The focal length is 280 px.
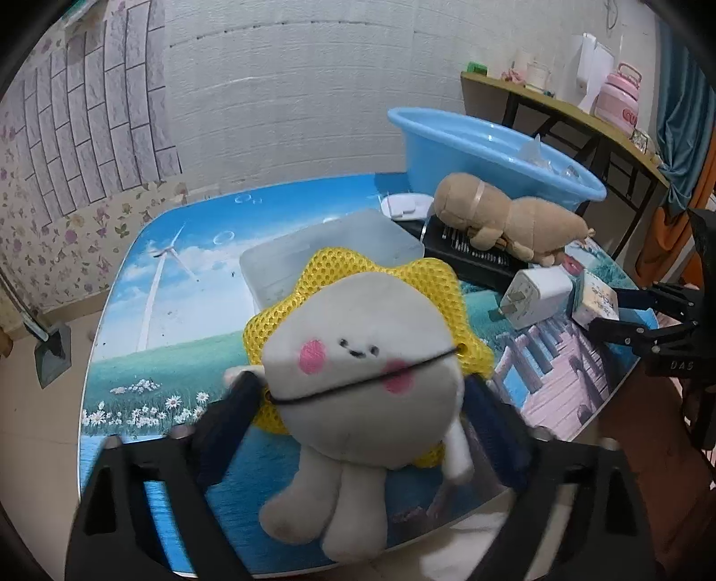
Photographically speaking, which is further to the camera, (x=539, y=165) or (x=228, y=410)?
(x=539, y=165)

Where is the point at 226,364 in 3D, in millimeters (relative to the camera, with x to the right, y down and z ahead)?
(-78, 39, 144)

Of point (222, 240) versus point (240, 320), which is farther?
point (222, 240)

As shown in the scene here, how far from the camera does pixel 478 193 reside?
0.167 m

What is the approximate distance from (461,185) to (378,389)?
0.503 feet

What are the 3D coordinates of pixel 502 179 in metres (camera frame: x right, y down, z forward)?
(0.104, -0.087, 0.168)

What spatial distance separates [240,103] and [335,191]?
0.553m

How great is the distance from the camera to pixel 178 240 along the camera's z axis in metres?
0.228

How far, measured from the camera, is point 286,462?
0.110 m

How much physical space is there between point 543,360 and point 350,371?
14.7cm

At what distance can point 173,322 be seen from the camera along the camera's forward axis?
0.531 ft

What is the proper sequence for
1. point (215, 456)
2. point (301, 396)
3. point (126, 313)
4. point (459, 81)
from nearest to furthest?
point (215, 456), point (301, 396), point (126, 313), point (459, 81)

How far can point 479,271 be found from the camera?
189mm

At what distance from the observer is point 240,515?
8.9 cm

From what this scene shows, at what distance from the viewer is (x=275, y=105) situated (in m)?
0.587

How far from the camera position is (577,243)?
0.903 feet

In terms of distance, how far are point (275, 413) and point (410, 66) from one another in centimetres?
90.9

